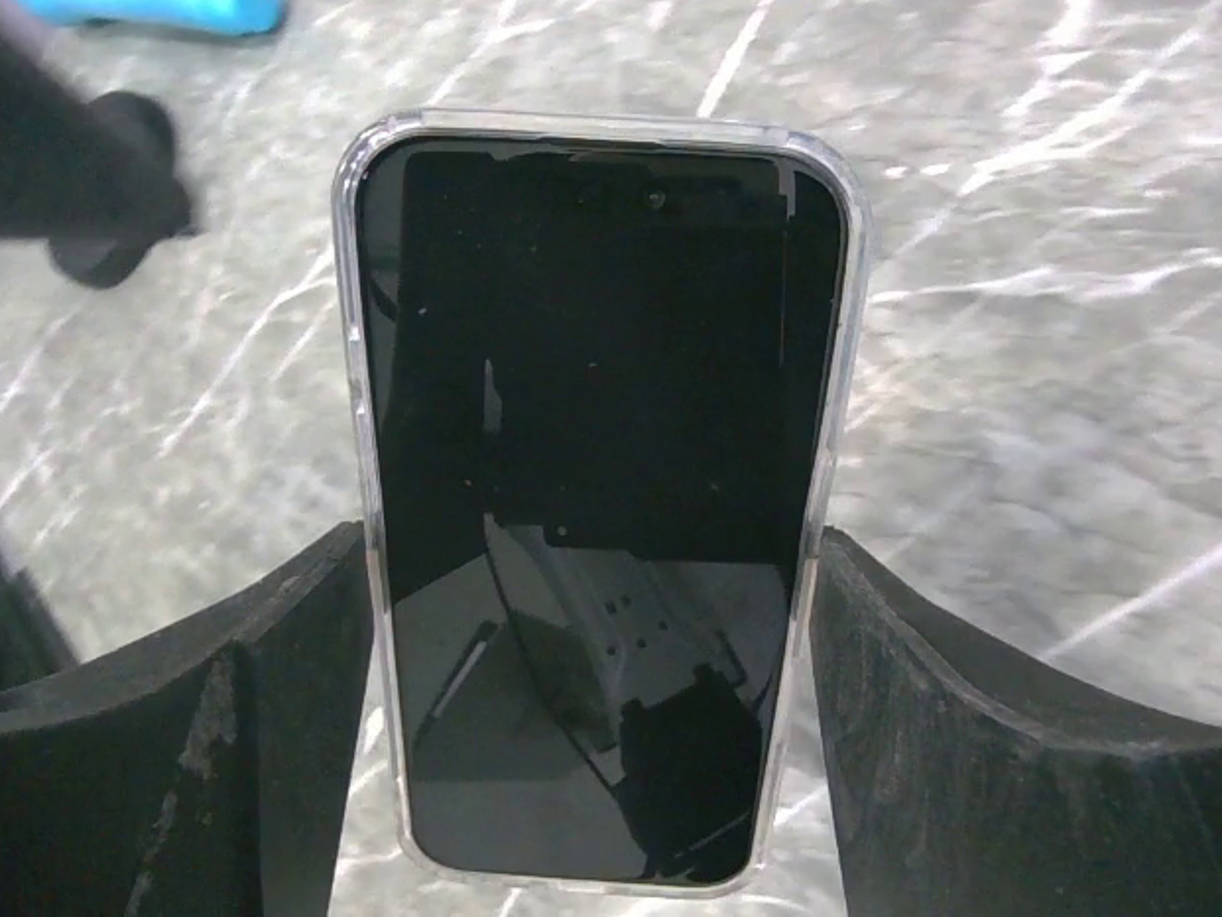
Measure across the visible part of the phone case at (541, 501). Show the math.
Real size ≈ 7.3 cm
Edge pixels: (362, 493), (824, 515)
Apparent size = √((824 - 362)² + (515 - 493)²) = 463 px
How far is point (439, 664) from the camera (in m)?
0.15
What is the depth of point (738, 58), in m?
0.27
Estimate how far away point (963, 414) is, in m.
0.22
